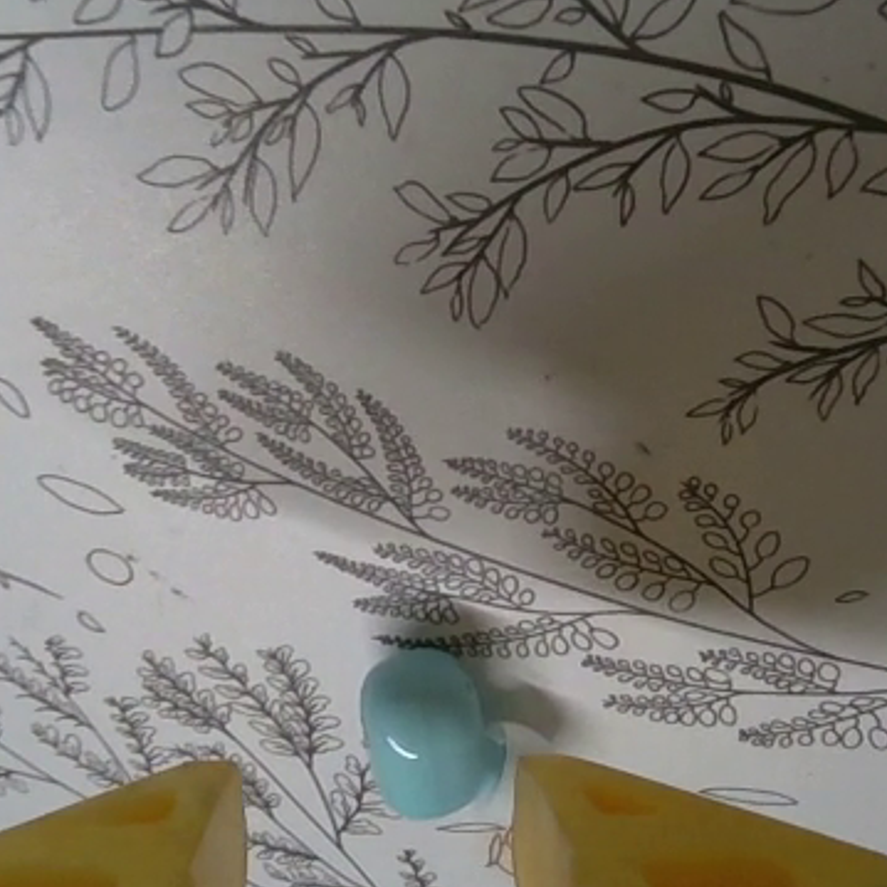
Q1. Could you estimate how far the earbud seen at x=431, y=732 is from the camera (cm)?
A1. Close to 11 cm.

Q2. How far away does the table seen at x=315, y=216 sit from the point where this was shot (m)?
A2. Roughly 0.09 m from the viewpoint.

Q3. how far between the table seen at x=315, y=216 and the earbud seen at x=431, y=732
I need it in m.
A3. Around 0.06 m, point to point.

